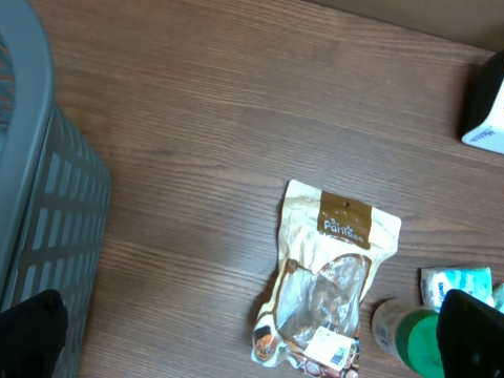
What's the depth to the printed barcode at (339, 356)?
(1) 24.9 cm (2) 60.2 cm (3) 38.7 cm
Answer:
3
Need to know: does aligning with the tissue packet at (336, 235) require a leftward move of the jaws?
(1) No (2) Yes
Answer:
1
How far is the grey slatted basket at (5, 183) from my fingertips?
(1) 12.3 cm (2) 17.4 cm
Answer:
1
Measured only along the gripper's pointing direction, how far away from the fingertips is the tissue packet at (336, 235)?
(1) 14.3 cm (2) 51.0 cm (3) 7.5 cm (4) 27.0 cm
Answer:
4
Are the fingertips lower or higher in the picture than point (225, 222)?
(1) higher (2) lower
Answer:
2
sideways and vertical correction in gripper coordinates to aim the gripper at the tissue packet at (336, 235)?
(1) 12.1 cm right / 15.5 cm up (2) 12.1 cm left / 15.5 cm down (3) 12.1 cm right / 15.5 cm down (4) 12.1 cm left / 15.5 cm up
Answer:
3
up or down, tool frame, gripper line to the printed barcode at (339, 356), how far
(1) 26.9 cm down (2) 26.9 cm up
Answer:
1
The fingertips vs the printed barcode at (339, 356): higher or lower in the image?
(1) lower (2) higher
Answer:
2
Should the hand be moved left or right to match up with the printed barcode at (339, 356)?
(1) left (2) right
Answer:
2
